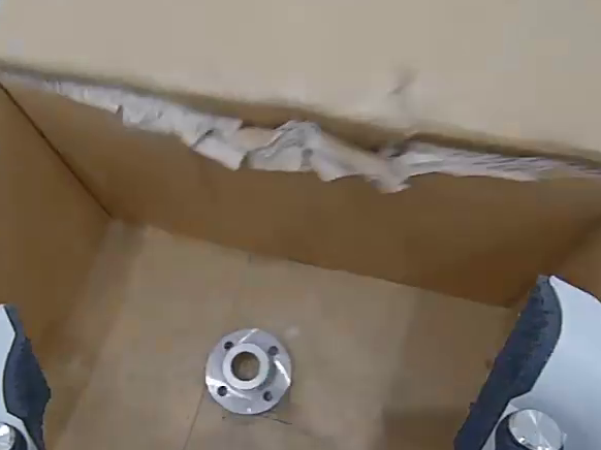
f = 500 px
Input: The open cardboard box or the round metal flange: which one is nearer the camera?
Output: The open cardboard box.
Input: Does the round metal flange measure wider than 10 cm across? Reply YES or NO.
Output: NO.
